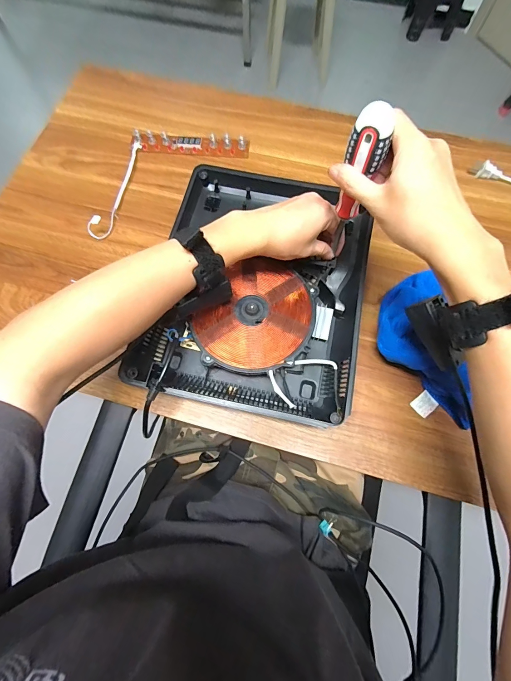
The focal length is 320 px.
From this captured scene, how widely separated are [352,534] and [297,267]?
42.4 centimetres

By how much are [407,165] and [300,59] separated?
2113 millimetres

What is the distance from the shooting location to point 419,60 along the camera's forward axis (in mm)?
2056

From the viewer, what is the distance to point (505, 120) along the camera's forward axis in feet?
5.801

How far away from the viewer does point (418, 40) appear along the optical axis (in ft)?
6.514

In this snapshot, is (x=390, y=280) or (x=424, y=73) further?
(x=424, y=73)

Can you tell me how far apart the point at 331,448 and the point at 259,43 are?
210.4 cm

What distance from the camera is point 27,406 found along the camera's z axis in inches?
9.27

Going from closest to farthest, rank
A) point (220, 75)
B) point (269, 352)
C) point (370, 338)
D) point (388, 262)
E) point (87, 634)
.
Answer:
point (87, 634), point (269, 352), point (370, 338), point (388, 262), point (220, 75)

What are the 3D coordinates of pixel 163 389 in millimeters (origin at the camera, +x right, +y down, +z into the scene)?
(-107, 57, 373)

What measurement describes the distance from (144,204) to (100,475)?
435 mm

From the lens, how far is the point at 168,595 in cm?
28.4

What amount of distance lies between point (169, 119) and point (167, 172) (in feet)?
0.437

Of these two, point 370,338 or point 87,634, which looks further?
point 370,338

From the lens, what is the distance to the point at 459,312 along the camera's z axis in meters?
0.256

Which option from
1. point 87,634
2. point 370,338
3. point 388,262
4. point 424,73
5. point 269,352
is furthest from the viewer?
point 424,73

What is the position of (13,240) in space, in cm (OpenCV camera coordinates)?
(-38.1, -15.8, 50.5)

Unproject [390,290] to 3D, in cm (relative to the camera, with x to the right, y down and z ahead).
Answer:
(19.5, -7.2, 46.5)

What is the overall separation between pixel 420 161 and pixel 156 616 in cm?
42.4

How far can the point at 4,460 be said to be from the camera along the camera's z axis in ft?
0.706

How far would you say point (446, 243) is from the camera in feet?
0.843

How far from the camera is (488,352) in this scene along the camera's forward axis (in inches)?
9.60
